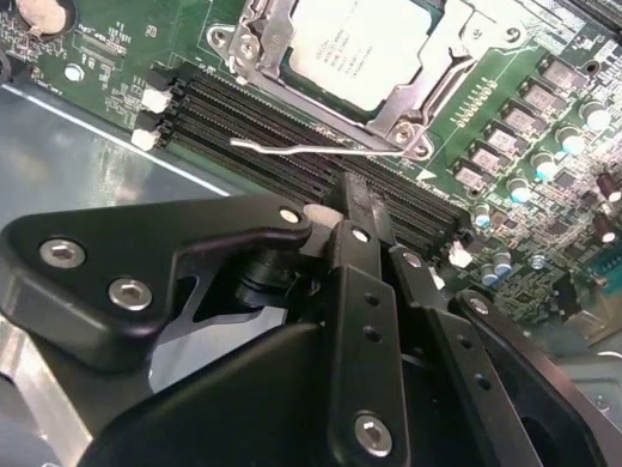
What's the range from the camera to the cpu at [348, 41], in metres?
I'd say 0.171 m.
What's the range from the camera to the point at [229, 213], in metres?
I'd say 0.100 m.
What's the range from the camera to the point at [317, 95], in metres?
I'd say 0.191 m.
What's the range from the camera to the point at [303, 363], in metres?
I'd say 0.080 m.
